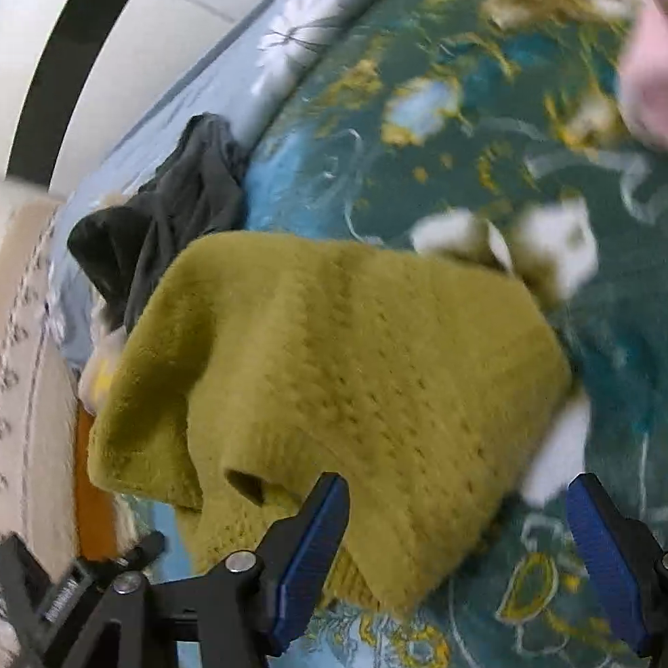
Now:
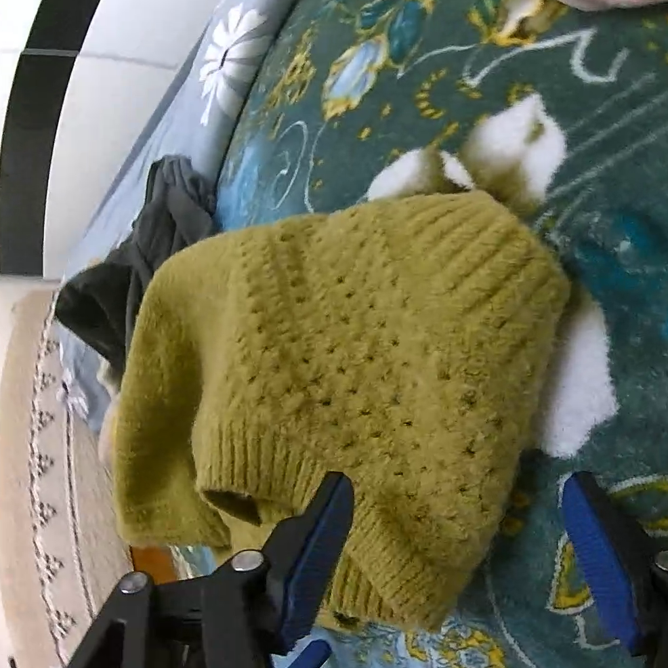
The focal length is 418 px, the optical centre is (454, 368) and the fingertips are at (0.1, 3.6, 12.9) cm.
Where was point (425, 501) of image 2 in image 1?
[422, 516]
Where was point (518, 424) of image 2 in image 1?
[509, 474]
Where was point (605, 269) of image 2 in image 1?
[601, 372]
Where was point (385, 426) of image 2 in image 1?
[401, 451]
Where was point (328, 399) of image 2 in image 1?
[356, 417]
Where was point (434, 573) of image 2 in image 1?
[416, 573]
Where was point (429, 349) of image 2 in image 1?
[456, 402]
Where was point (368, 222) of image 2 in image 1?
[419, 277]
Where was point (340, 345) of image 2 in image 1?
[374, 374]
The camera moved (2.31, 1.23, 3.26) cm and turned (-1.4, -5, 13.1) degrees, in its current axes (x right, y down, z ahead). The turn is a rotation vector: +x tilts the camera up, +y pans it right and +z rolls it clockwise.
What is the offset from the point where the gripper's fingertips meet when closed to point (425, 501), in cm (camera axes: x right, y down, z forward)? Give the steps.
In image 1: (422, 516)
Lens distortion: small
Without the rotation = (422, 516) rotated by (1.4, 5, -13.1) degrees = (491, 504)
Disparity in x = 491 - 425 = 66 px
Pixels from centre = 491 - 454 = 37 px
Depth = (focal length * move right - pixels from centre * move ahead) / disparity = (418 * 2.31 - 37 * 3.26) / 66 = (965.58 - 120.62) / 66 = 844.96 / 66 = 12.8 cm
Right of the camera = (x - centre x) * depth / focal length = (425 - 454) * 12.8 / 418 = -0.9 cm
Down from the camera = (y - centre y) * depth / focal length = (501 - 368) * 12.8 / 418 = 4.1 cm
From the fingertips = (right, down, depth) - fingertips = (-0.9, 4.1, 12.8) - (0.1, 3.6, 12.9) = (-1.0, 0.5, -0.1) cm
Between the fingers? yes
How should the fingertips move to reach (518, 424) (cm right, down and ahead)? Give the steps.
In image 1: (509, 474)
Lens distortion: small
Without the rotation = (509, 474) rotated by (1.4, 5, -13.1) degrees = (568, 446)
Disparity in x = 568 - 518 = 50 px
Pixels from centre = 568 - 454 = 114 px
Depth = (focal length * move right - pixels from centre * move ahead) / disparity = (418 * 2.31 - 114 * 3.26) / 50 = (965.58 - 371.64) / 50 = 593.94 / 50 = 11.9 cm
Right of the camera = (x - centre x) * depth / focal length = (518 - 454) * 11.9 / 418 = 1.8 cm
Down from the camera = (y - centre y) * depth / focal length = (424 - 368) * 11.9 / 418 = 1.6 cm
From the fingertips = (right, down, depth) - fingertips = (1.8, 1.6, 11.9) - (0.1, 3.6, 12.9) = (1.7, -2.0, -1.0) cm
Between the fingers? no
